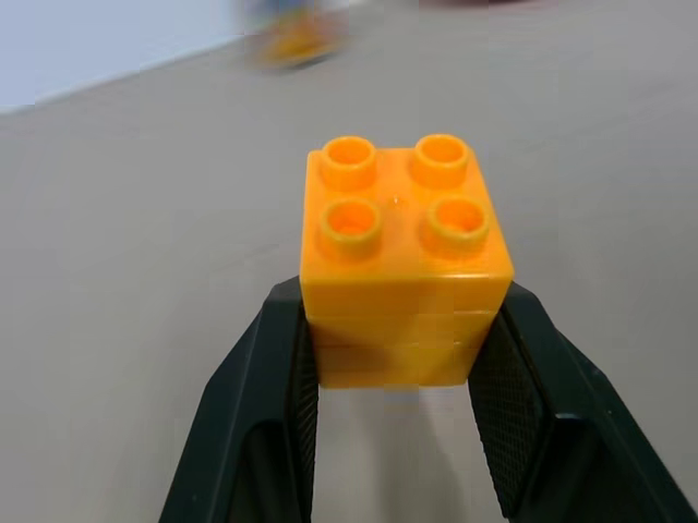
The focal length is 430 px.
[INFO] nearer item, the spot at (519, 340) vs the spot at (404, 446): the spot at (519, 340)
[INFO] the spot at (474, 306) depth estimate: 6.9 cm
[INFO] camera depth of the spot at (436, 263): 6.6 cm
